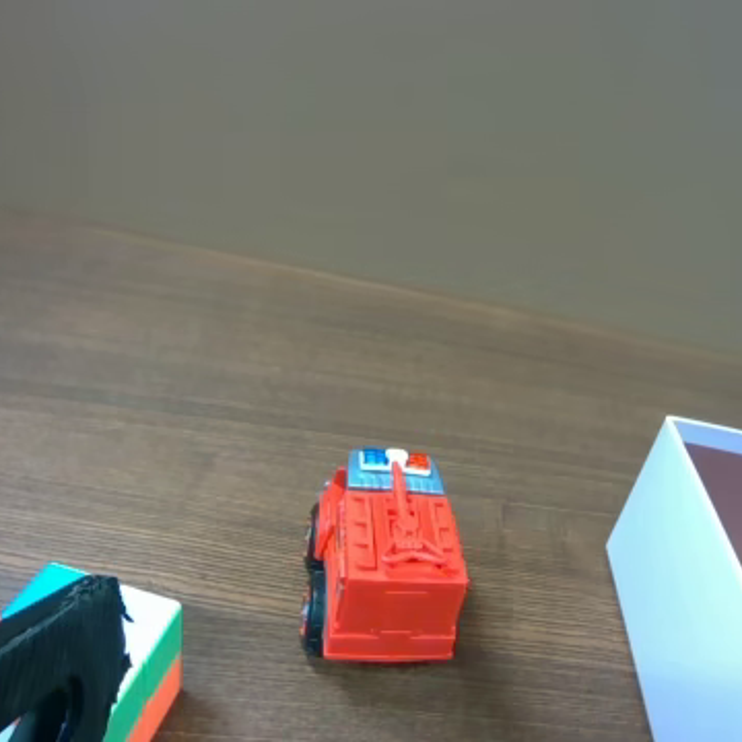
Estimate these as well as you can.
How should I move, left or right, to get my gripper in line with the truck?

left

Advance the TCP 9 cm along its approach direction: would it remain short of the truck? True or false?

true

